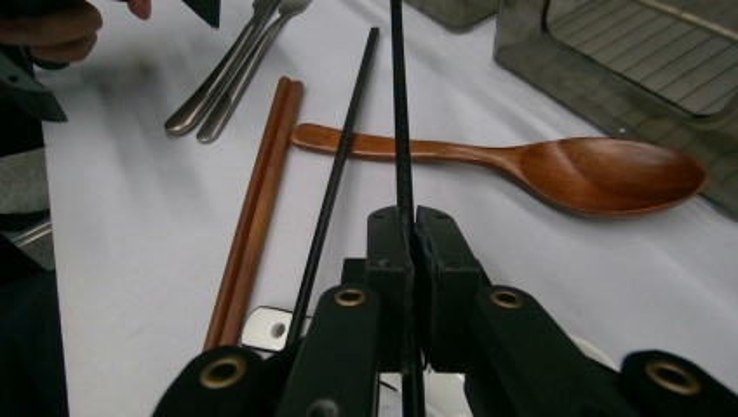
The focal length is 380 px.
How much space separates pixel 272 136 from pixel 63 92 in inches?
7.72

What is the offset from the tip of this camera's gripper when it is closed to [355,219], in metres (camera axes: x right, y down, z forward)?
(-0.015, -0.001, 0.064)

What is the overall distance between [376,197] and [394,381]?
8.7 centimetres

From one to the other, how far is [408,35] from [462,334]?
22.8cm

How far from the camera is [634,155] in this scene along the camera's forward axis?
0.158 m

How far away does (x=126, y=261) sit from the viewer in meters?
0.186

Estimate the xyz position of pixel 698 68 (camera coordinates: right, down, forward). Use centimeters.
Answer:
(17.0, -7.2, 19.4)

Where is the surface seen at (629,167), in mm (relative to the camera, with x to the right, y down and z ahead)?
(109, -17, 157)

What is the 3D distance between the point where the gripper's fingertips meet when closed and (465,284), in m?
0.043

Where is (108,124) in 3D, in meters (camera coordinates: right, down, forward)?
(-0.174, -0.057, 0.251)

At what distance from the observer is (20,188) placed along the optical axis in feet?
4.024

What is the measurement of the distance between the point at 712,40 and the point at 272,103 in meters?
0.246

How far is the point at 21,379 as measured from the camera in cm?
22.8

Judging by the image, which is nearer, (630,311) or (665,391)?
(665,391)

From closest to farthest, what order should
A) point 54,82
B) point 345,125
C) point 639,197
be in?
point 639,197 → point 345,125 → point 54,82

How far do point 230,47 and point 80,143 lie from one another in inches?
4.61

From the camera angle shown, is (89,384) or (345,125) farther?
(345,125)

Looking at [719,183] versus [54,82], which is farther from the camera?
[54,82]

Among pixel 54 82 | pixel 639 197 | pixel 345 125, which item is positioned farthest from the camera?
pixel 54 82

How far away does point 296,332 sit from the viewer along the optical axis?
14.0 cm

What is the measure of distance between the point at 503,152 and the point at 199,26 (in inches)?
10.53

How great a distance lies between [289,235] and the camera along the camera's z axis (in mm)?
178

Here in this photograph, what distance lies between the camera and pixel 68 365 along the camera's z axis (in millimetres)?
161

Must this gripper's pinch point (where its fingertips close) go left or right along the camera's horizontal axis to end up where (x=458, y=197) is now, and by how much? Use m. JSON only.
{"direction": "right", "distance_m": 0.033}

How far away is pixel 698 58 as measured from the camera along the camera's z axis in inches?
7.79

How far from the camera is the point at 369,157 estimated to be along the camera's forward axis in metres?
0.192

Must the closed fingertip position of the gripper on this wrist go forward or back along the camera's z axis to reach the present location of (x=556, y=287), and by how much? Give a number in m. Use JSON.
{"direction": "forward", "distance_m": 0.031}
